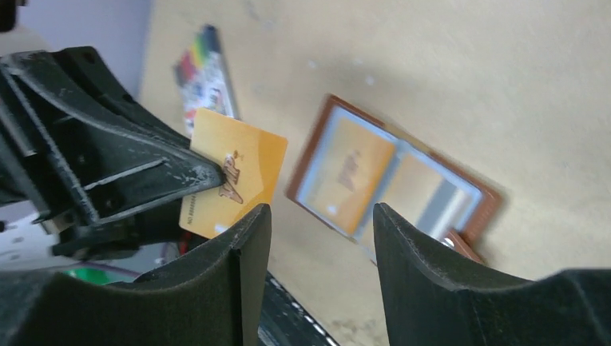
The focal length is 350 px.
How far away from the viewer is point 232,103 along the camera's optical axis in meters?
0.419

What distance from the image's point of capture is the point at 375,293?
0.940ft

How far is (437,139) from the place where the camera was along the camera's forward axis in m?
0.243

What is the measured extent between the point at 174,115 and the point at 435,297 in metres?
0.537

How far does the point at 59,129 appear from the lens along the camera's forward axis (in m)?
0.197

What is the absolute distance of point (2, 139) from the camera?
18.9 cm

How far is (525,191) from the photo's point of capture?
0.203 metres

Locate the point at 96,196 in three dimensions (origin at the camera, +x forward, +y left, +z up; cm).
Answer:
(20.8, 12.2, -1.4)

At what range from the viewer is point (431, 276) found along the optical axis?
71 millimetres

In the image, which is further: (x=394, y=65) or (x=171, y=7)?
(x=171, y=7)

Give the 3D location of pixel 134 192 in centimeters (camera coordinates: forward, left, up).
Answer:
(21.4, 10.3, -1.2)

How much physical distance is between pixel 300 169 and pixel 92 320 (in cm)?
27.1

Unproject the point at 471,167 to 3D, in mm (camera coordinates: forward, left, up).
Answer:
(227, -112, 4)

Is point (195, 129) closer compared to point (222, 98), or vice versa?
point (195, 129)

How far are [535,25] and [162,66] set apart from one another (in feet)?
1.721

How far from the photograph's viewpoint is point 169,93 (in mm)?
549

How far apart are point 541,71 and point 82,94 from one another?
0.866ft

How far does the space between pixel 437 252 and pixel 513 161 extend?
0.509 ft

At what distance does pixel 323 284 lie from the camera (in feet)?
1.080

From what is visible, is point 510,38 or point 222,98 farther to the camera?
point 222,98

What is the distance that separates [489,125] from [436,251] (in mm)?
162

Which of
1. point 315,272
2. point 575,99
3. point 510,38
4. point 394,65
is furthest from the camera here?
point 315,272

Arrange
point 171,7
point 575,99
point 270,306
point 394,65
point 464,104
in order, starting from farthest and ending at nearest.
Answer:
point 171,7 → point 270,306 → point 394,65 → point 464,104 → point 575,99
